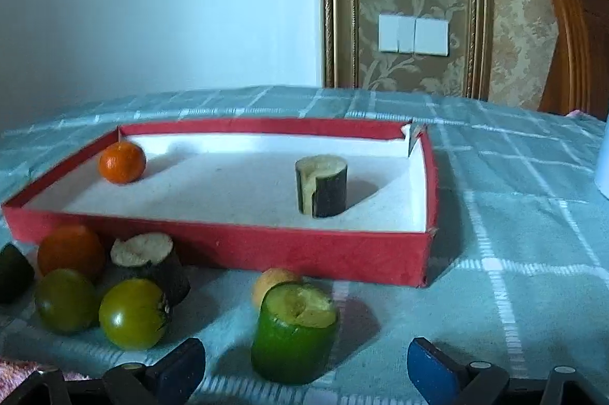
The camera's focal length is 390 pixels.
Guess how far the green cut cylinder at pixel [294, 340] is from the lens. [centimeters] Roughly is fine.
15
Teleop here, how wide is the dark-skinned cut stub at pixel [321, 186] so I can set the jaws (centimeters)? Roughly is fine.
3
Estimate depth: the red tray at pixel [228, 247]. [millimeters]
208
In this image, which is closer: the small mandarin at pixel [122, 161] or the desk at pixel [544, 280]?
desk
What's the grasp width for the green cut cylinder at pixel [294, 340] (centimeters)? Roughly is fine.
3
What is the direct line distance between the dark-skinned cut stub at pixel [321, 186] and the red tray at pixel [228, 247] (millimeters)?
81
